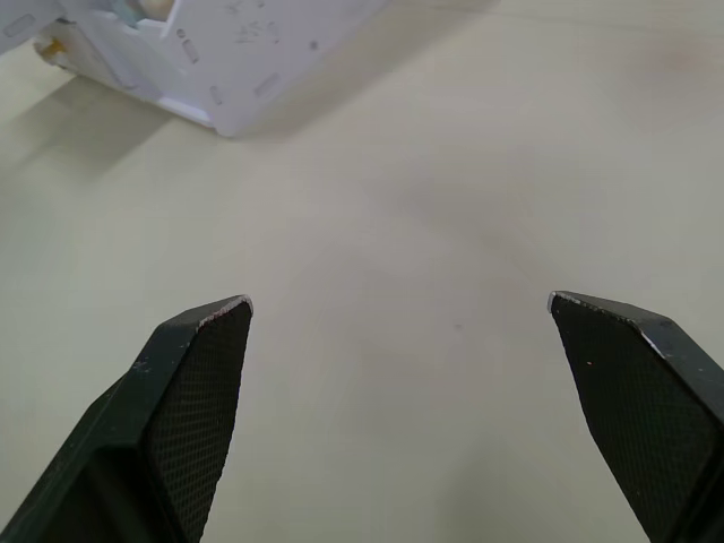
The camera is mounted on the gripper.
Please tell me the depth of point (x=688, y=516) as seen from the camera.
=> 6.1cm
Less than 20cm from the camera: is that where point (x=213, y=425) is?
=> Yes
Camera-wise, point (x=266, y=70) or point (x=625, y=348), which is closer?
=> Point (x=625, y=348)
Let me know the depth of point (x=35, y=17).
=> 27.6cm
